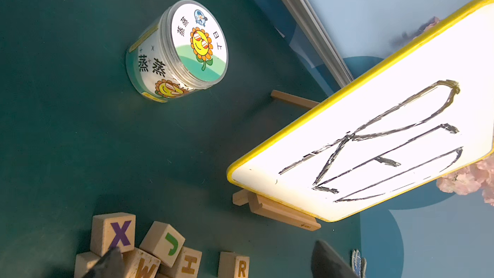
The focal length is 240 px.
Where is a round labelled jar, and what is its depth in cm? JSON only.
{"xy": [176, 57], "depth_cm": 21.5}
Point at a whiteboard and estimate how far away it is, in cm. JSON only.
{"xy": [407, 125], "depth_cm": 26.8}
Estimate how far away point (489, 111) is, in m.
0.279
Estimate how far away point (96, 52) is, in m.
0.246
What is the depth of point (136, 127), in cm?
26.6
